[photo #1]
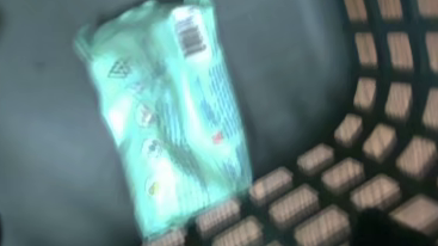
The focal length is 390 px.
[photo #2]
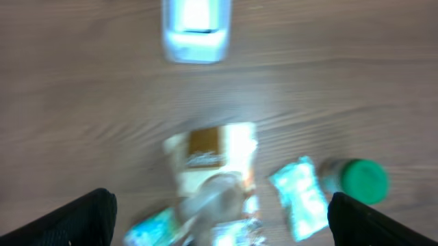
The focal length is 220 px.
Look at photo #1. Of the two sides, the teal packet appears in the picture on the left.
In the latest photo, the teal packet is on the right.
